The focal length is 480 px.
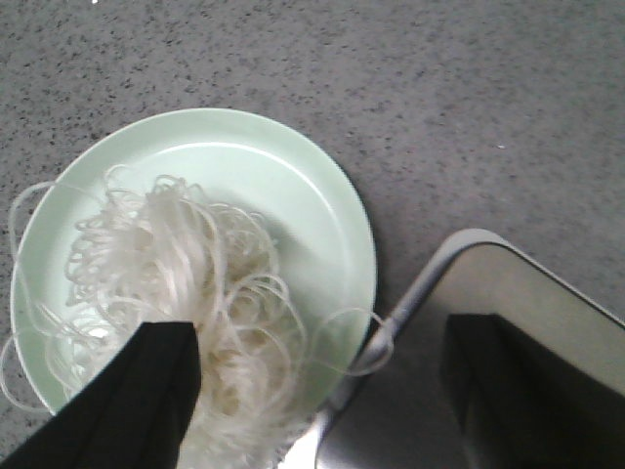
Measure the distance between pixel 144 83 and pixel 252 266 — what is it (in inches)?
5.39

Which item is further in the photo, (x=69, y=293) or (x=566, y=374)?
(x=69, y=293)

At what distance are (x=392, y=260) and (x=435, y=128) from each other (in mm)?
85

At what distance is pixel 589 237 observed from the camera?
274 millimetres

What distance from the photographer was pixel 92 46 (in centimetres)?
29.7

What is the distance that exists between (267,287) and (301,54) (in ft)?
0.496

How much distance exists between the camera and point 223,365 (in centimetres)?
19.9

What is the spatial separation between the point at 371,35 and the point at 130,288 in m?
0.208

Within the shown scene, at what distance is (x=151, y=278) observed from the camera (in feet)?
0.654

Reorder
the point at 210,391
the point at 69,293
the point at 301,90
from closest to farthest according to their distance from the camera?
the point at 210,391 < the point at 69,293 < the point at 301,90

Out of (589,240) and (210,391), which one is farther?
(589,240)

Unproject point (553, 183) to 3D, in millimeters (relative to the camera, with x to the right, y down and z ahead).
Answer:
(142, -23, 281)

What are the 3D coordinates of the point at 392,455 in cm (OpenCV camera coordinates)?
(3.7, 10.4, 21.6)

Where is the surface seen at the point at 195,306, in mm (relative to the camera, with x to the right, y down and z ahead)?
(-46, 34, 195)

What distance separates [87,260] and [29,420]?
89 mm

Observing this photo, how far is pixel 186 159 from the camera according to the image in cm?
27.6

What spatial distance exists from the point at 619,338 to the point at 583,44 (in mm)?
184

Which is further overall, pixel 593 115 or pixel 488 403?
pixel 593 115

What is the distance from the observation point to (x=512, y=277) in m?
0.232

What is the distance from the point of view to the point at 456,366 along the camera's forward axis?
98 mm

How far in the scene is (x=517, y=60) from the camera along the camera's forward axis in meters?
0.300

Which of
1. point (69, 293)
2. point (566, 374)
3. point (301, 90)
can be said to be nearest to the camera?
point (566, 374)

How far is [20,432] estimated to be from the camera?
25.1 cm
